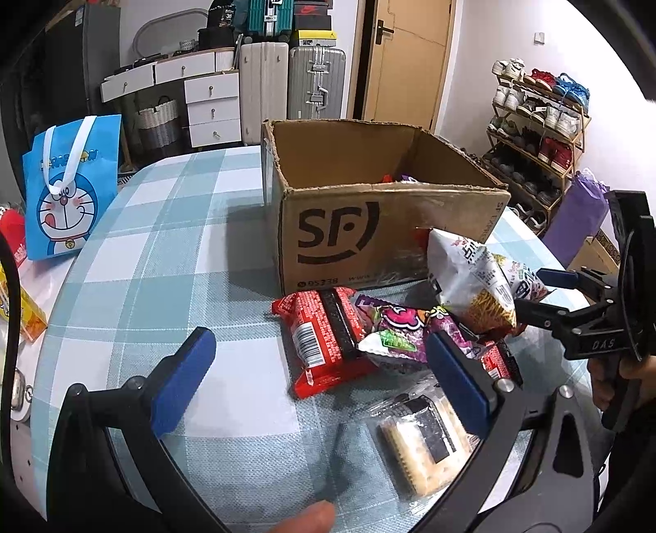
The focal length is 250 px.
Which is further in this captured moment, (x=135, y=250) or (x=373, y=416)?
(x=135, y=250)

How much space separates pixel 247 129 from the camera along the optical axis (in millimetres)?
1947

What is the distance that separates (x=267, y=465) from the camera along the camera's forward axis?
0.491ft

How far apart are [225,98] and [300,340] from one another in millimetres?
2194

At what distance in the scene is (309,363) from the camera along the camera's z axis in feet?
0.639

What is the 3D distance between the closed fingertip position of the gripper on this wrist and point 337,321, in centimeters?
9.1

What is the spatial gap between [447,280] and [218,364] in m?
0.221

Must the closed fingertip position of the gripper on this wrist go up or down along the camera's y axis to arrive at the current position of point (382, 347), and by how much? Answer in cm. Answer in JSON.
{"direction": "down", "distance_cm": 2.9}

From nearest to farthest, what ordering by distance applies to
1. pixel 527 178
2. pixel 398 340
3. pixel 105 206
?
1. pixel 398 340
2. pixel 105 206
3. pixel 527 178

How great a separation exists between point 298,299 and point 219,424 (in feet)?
0.456

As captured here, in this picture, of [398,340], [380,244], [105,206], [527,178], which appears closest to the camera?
[398,340]

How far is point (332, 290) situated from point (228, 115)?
217.2 cm

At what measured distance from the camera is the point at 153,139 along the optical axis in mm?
1729

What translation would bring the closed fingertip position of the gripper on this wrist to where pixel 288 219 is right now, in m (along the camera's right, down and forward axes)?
(-0.024, -0.065, 0.065)

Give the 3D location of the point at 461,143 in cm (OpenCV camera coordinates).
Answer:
(174.6, -142.0, 255.1)

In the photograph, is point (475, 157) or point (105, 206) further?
point (475, 157)

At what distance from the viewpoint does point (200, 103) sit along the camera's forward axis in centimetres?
166.6

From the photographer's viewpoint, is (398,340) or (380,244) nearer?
(398,340)

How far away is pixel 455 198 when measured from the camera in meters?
0.212

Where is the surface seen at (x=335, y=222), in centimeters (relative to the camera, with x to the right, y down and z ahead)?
(1.2, -2.9, 20.7)

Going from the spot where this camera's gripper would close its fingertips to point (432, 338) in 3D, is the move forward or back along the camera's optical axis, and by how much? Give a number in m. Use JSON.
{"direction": "back", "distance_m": 0.031}

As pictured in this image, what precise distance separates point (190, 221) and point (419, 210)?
337 millimetres

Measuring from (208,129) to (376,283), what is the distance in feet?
7.271

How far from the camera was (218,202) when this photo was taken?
1.337 feet

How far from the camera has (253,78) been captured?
1634mm

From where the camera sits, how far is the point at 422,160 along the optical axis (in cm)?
37.3

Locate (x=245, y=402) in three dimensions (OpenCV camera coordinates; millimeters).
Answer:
(-65, 126, 190)
